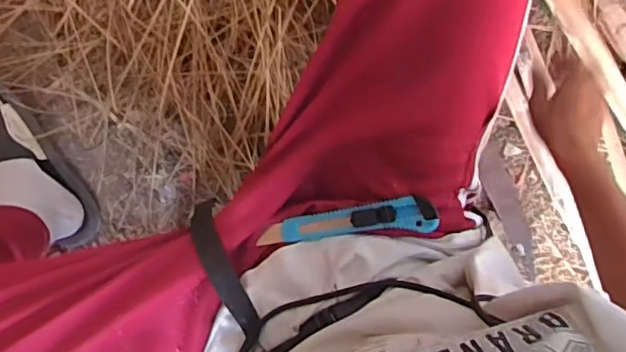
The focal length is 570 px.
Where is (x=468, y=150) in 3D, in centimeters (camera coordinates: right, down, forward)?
(13.5, -2.2, 49.3)

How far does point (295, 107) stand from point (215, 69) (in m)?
0.324

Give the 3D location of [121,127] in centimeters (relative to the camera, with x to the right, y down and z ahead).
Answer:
(-27.4, -6.9, 81.3)

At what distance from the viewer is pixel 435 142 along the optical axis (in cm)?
47.7

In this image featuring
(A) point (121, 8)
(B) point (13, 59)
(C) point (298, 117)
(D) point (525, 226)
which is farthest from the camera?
(D) point (525, 226)

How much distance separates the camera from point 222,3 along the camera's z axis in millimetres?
753

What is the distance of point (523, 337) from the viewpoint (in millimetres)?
349

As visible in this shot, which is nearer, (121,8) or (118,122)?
(121,8)

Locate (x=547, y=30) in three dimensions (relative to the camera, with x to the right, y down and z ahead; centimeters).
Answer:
(33.6, -20.8, 81.7)

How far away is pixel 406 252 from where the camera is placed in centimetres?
51.7

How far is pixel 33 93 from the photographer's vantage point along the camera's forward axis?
0.814 metres

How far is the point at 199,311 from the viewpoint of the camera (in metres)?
0.534

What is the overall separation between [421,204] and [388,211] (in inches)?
1.16

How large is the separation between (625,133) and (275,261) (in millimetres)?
603

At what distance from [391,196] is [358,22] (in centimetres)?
16.4

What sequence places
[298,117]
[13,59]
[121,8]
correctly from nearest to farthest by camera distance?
[298,117]
[121,8]
[13,59]

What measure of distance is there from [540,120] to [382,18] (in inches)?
10.74

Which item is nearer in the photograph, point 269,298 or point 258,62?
point 269,298

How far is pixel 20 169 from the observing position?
0.759 meters

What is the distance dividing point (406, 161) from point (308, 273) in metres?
0.133

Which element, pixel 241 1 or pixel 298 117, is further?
pixel 241 1

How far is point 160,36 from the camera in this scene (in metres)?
0.753

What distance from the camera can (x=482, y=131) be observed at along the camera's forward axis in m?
0.485
